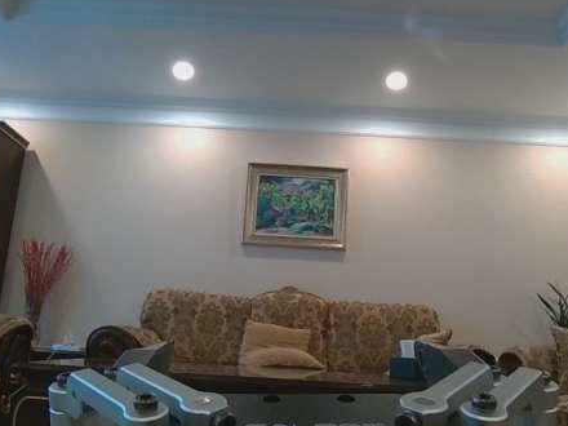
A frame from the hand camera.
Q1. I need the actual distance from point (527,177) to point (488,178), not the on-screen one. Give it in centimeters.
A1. about 31.3 cm

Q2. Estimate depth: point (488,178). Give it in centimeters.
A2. about 403.6 cm

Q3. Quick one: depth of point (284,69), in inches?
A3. about 143.9 in

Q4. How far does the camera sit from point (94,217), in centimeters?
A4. about 386.3 cm

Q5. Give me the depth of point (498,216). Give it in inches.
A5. about 155.7 in

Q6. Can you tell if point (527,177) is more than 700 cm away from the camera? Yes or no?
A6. no

